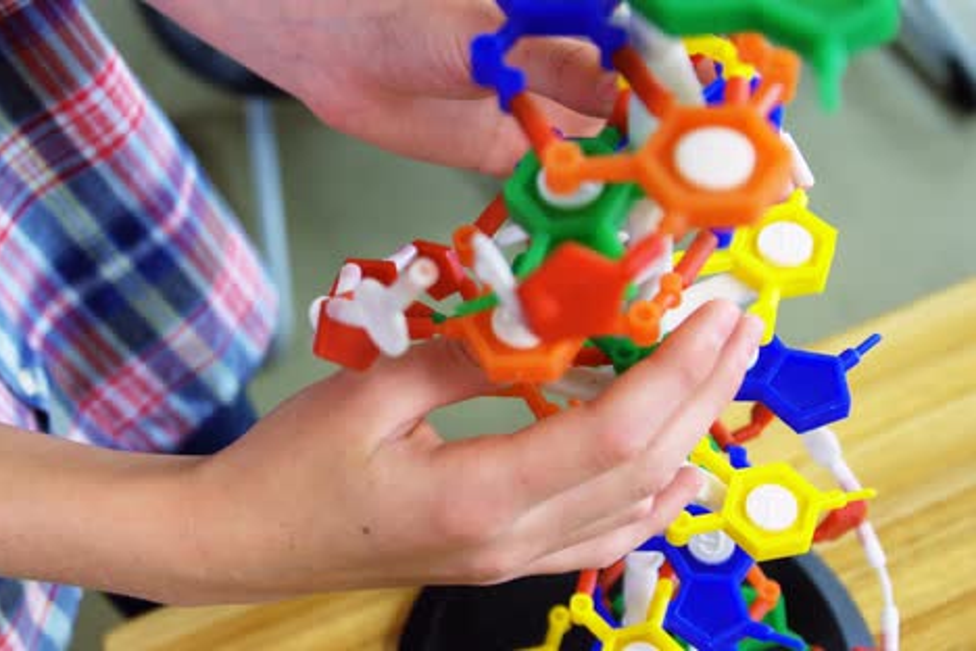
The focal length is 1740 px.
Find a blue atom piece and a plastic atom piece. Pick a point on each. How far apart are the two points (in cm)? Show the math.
Blue atom piece: at (803, 384), depth ~ 47.9 cm
Plastic atom piece: at (762, 508), depth ~ 48.8 cm
Difference across the image ~ 3.6 cm
Depth difference = 48.8 - 47.9 = 0.9 cm
Total distance = sqrt(difference across the image**2 + depth difference**2) = sqrt(3.6**2 + 0.9**2) = 3.7 cm
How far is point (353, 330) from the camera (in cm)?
43.3
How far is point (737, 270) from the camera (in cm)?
47.8
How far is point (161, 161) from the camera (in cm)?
65.2
